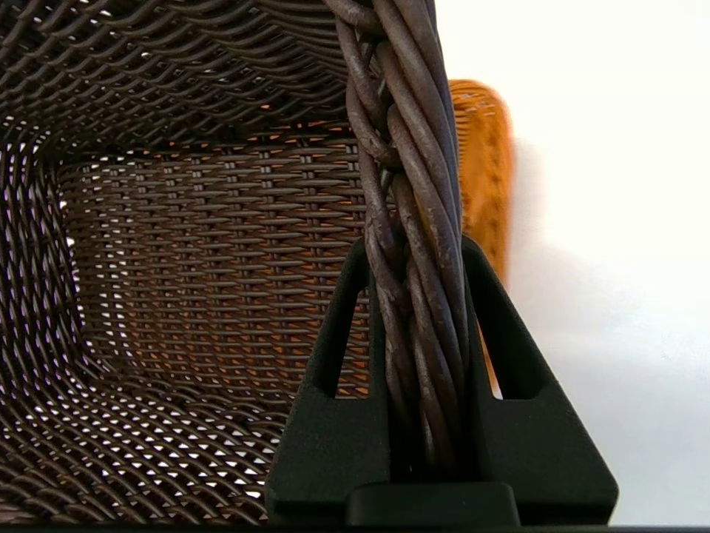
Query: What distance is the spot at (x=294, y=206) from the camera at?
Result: Roughly 248 millimetres.
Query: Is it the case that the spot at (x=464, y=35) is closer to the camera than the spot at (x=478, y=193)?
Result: No.
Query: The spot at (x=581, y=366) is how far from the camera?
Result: Roughly 333 millimetres.
